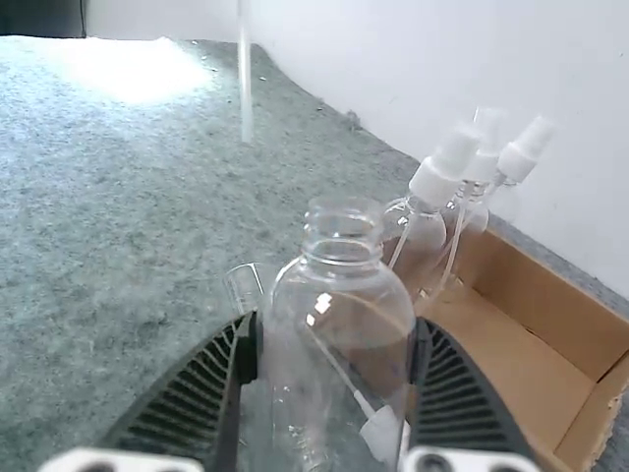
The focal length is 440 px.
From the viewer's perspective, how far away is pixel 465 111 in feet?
1.758

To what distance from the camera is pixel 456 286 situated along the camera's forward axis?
14.35 inches

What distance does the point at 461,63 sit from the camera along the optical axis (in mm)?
520

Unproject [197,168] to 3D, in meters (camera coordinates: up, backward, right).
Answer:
(0.061, -0.395, -0.113)

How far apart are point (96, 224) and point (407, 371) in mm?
271

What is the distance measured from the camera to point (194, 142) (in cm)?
42.9

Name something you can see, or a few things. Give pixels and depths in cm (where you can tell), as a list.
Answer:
- clear open-necked bottle [339, 325]
- cardboard box [550, 306]: 32.7 cm

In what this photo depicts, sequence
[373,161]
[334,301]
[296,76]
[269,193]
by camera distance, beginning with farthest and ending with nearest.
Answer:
[296,76] > [373,161] > [269,193] > [334,301]

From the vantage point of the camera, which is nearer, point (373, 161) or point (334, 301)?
point (334, 301)

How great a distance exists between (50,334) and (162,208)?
0.424 ft

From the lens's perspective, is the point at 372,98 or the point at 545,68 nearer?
the point at 545,68

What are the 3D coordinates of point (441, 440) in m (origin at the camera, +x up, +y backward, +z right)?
(-0.038, -0.083, 0.022)

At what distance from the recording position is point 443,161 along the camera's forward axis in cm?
23.2

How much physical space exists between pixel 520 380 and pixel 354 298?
24.6cm

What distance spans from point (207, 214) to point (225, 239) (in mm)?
30

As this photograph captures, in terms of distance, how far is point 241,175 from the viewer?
0.409 metres

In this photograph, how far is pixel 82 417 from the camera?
21.5 cm

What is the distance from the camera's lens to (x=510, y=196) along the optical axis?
523mm
